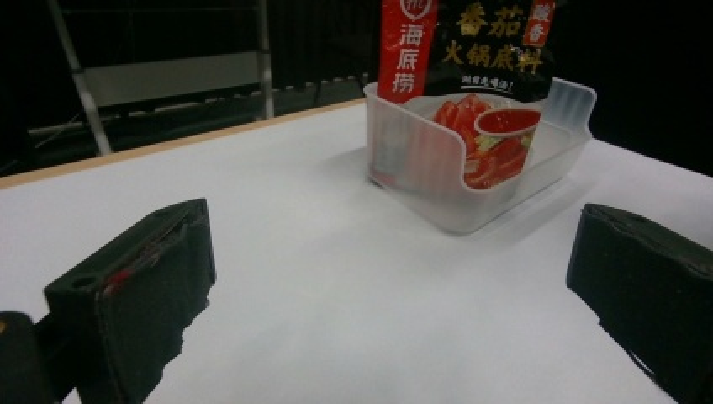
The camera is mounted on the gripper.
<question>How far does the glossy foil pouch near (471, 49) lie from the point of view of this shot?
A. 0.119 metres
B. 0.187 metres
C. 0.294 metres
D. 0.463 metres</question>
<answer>C</answer>
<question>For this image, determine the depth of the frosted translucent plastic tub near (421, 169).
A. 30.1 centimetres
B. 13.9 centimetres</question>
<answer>A</answer>
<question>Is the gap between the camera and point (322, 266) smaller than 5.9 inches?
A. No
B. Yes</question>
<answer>A</answer>
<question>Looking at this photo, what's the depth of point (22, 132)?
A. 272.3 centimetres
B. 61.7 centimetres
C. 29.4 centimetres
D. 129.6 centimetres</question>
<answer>D</answer>
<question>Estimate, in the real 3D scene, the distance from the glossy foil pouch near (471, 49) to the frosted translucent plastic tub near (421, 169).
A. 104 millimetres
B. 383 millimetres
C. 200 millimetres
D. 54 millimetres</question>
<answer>A</answer>
